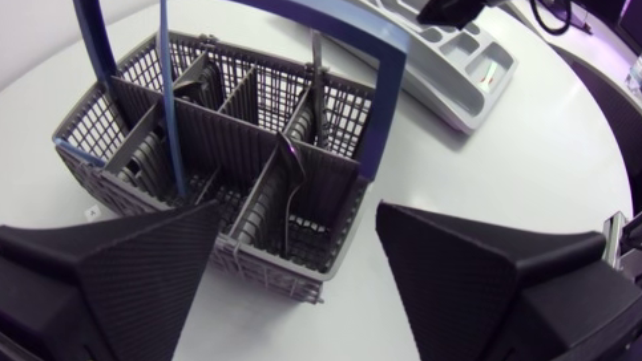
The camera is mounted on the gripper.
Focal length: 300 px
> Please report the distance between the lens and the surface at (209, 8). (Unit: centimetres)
About 45.5 cm.
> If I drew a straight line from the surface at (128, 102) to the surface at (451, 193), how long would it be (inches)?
About 13.4 in.
